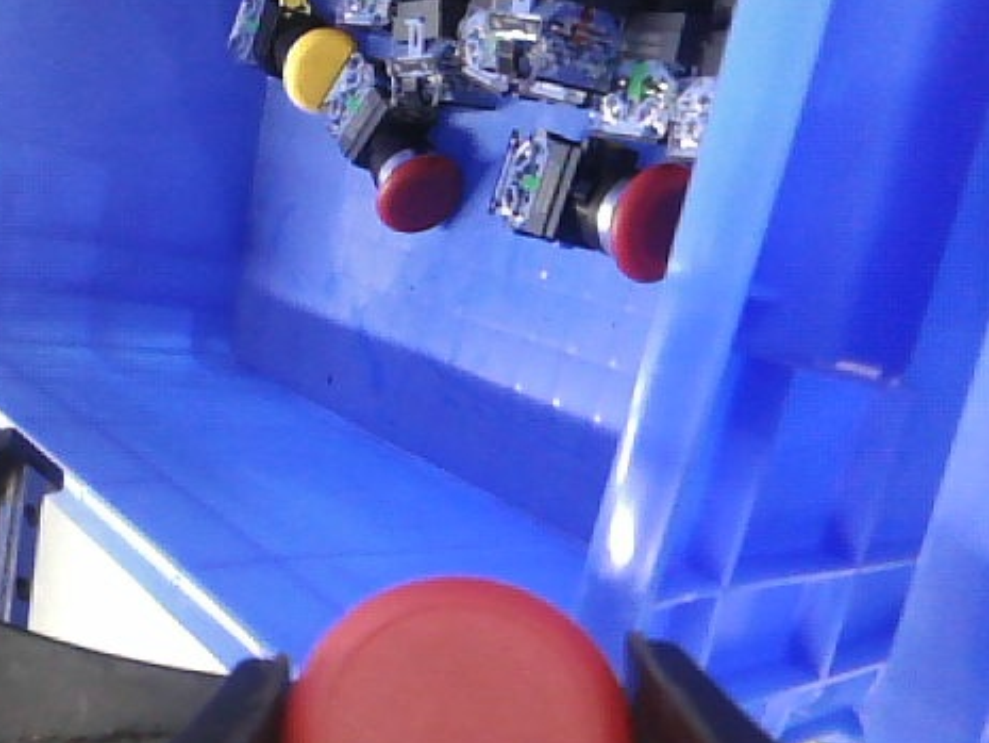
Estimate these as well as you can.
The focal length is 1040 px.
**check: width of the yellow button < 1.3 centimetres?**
no

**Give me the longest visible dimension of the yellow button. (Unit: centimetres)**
3.6 centimetres

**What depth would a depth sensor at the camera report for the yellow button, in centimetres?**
46.7 centimetres

